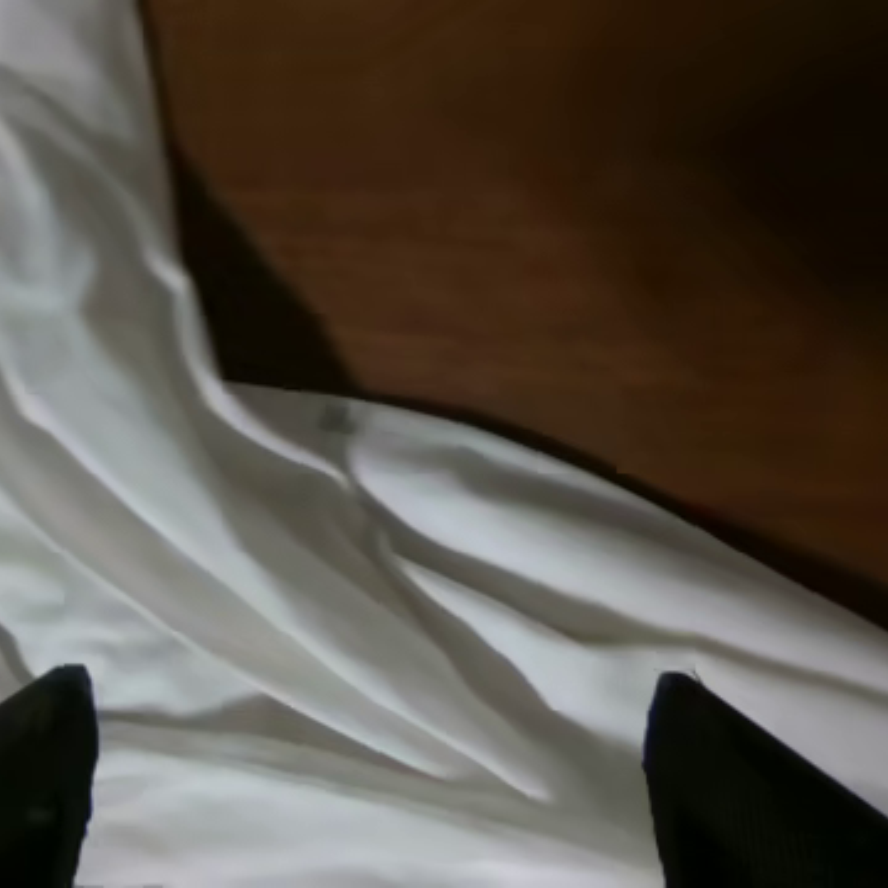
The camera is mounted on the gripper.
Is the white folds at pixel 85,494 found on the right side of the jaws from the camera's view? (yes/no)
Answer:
no
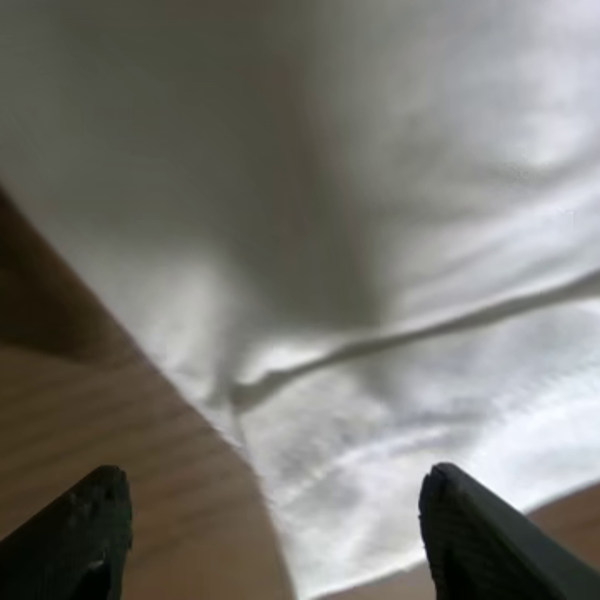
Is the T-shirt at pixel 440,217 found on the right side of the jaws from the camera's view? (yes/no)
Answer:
yes
